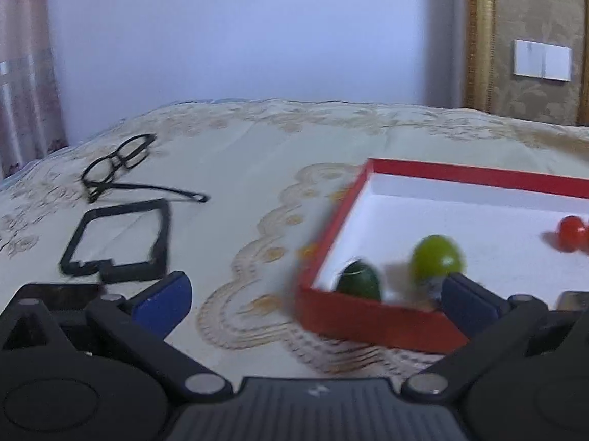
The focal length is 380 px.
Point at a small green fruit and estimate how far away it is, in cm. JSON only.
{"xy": [357, 279], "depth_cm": 19.3}
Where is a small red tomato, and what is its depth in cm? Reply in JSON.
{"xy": [572, 233], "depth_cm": 24.4}
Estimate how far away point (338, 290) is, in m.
0.196
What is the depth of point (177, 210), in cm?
33.6
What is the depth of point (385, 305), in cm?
17.3
